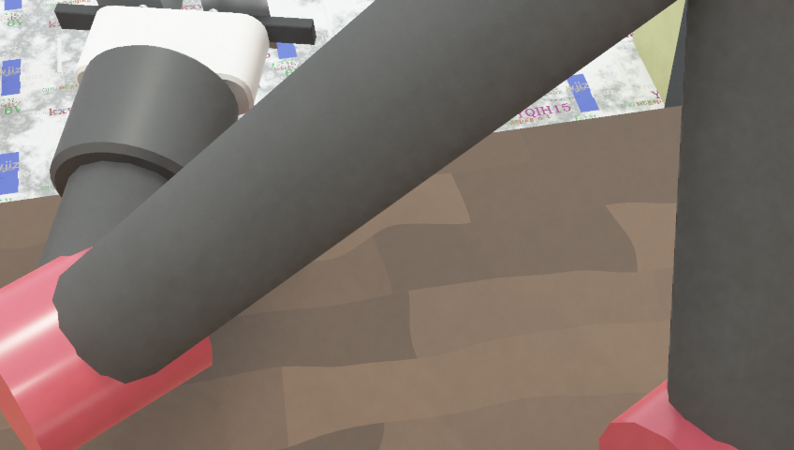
<question>Let me know the depth of the spot at pixel (413, 155). Answer in a sentence.</question>
<answer>Relative to the camera, the spot at pixel (413, 155) sits at a depth of 36.8 centimeters.</answer>
<question>Farther one, the spot at pixel (731, 443) or the spot at pixel (419, 37)? Answer in a sentence.</question>
<answer>Between the spot at pixel (419, 37) and the spot at pixel (731, 443), the one that lies farther from the camera is the spot at pixel (731, 443).</answer>
<question>Is the spot at pixel (488, 246) more remote from the camera than the spot at pixel (672, 21)? True or false?</question>
<answer>False.</answer>
